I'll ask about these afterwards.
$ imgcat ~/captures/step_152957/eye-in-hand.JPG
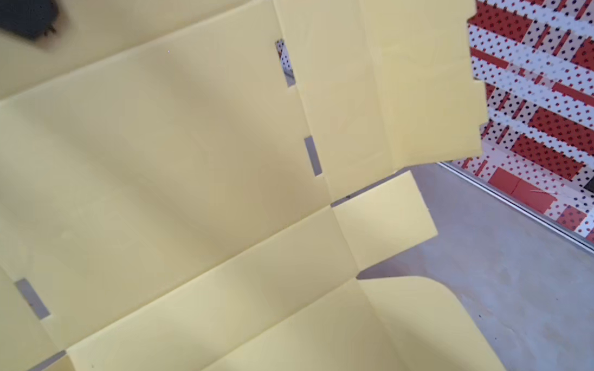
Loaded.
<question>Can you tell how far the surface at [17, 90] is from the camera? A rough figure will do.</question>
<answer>The camera is 127 mm from the surface at [17, 90].</answer>
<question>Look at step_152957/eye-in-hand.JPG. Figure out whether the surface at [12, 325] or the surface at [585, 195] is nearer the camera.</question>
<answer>Pretty sure it's the surface at [12, 325].</answer>
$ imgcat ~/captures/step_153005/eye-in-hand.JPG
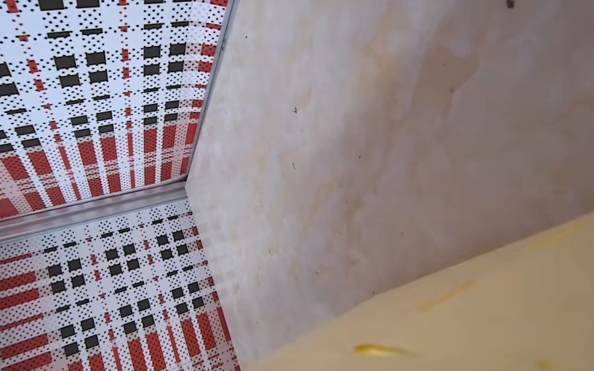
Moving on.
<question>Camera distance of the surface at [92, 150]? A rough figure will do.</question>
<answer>Depth: 577 mm.</answer>
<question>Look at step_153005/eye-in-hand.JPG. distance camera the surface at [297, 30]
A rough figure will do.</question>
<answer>Roughly 294 mm from the viewpoint.</answer>
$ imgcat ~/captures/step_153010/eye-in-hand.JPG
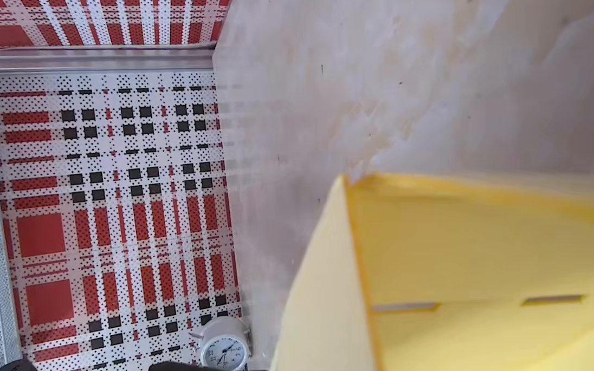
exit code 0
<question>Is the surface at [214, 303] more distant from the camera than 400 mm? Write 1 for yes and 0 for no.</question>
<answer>1</answer>
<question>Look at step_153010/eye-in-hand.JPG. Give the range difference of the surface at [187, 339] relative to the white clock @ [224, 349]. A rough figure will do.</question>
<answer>Around 103 mm, I think.</answer>
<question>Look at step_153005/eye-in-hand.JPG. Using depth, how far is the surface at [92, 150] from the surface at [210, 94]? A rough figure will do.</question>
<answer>About 221 mm, straight-line.</answer>
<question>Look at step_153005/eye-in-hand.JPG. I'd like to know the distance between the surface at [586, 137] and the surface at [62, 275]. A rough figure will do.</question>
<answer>It comes to 768 mm.</answer>
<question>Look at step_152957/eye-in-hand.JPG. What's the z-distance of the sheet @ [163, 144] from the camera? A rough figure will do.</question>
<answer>154 mm from the camera.</answer>
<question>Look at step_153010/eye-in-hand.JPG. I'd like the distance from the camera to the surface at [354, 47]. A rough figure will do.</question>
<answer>Approximately 234 mm.</answer>
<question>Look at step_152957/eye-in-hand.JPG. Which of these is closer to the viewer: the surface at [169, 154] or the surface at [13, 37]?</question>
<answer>Should be the surface at [13, 37].</answer>
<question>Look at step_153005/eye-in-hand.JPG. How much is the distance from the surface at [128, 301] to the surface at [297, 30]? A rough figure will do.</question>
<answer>602 mm or so.</answer>
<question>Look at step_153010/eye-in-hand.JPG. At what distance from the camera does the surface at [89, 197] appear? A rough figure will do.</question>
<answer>The surface at [89, 197] sits about 649 mm away.</answer>
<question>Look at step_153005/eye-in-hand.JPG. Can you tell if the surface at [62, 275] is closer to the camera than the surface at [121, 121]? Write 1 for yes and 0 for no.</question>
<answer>0</answer>
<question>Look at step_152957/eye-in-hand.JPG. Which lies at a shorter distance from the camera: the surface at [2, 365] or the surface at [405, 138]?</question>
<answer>That's the surface at [2, 365].</answer>
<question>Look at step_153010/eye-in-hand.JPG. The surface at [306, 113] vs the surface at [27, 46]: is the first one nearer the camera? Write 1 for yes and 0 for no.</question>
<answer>1</answer>
